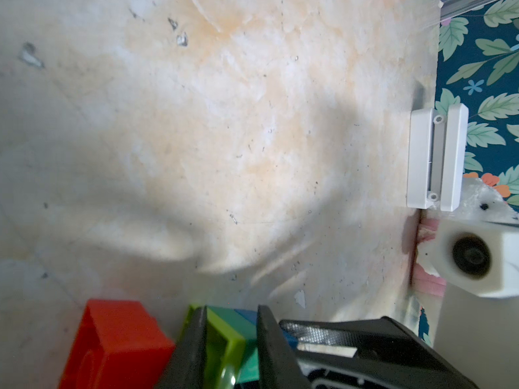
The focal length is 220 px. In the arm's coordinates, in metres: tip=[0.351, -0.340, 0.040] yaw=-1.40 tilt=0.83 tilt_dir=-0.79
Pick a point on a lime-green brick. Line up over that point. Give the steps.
Lime-green brick: at (230, 339)
Going straight down, the gripper lands at: (221, 308)
Error right in the image ≈ -0.008 m (as if seen from straight overhead; perspective puts the point's pixel right of the landing spot)
Error up in the image ≈ -0.003 m
Image right, in the arm's axes = (cos(yaw), sin(yaw)) = (cos(-1.40), sin(-1.40)) = (0.170, -0.985)
Image up, in the arm's axes = (-sin(yaw), cos(yaw)) = (0.985, 0.170)
Move = error right × image right + error up × image up = -0.008 × (0.170, -0.985) + (-0.003) × (0.985, 0.170) = (-0.004, 0.007) m
Goal = tip + move = (0.351, -0.340) + (-0.004, 0.007) = (0.347, -0.333) m
Distance to move = √((-0.004)² + 0.007²) = 0.008 m
Lined up already (within 0.02 m)? 0.008 < 0.02, so yes
